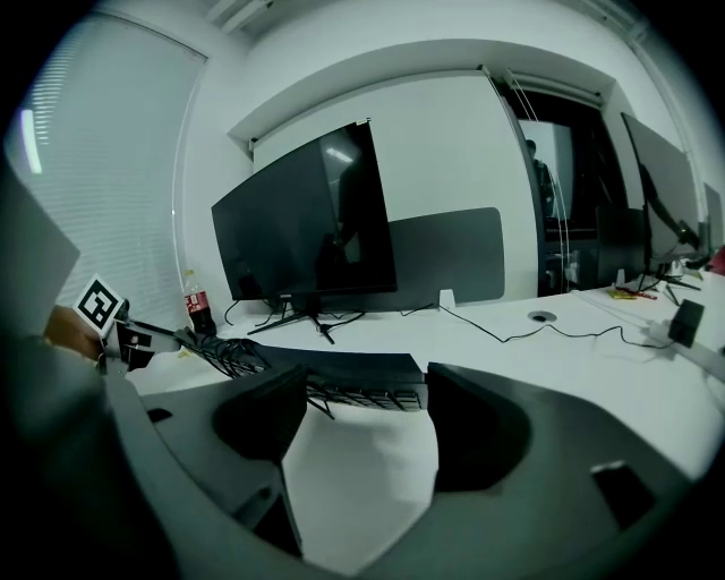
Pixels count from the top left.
(1) Please give distance of the point at <307, 264> from the point at <323, 423>. Give it in mm. No need to be exact. Write numbers in words.
Solution: Three hundred twenty-seven millimetres
(2) Now determine: the point at <424, 273> or the point at <440, 148>, which is farther from the camera?
Solution: The point at <440, 148>
(3) Can you tell if the point at <323, 423> is closer to the camera than the point at <387, 222>?
Solution: Yes
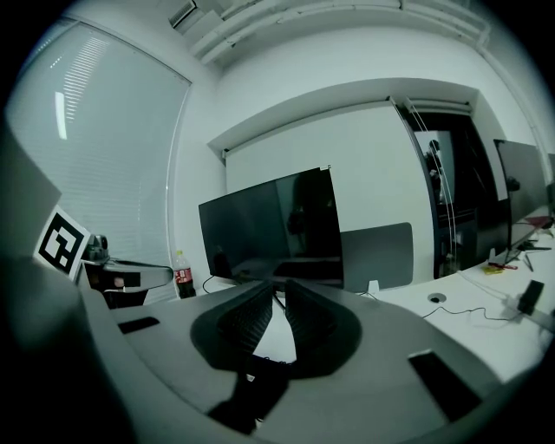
(4) Please give distance of the point at <240, 268> from the point at <202, 238>. Give it in mm. No need to be exact. Write numbers in words.
Solution: Four hundred sixty millimetres
(5) Now determine: the point at <297, 125> or the point at <178, 238>, which is farther from the camera?
Solution: The point at <297, 125>
(6) Can you tell if the point at <240, 268> is closer to the camera than the point at <202, 238>?
Solution: Yes
